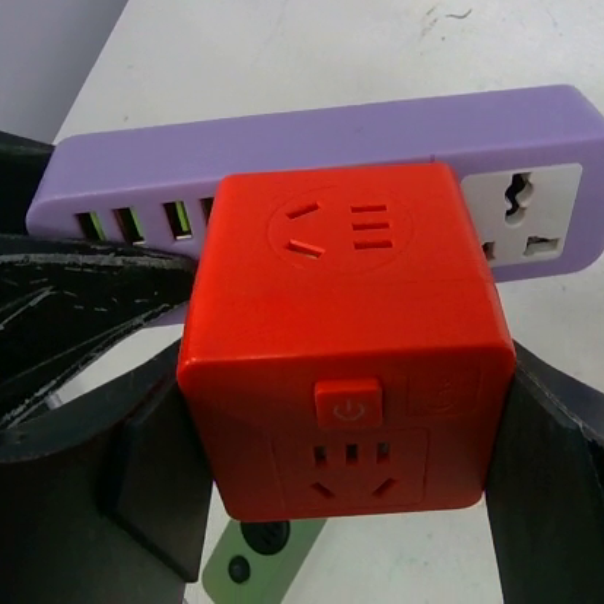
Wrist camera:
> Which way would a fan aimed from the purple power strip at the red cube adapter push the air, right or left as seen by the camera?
Right
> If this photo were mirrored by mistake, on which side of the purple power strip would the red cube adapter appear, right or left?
Left
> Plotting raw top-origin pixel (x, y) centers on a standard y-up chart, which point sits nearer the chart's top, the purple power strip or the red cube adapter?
The red cube adapter
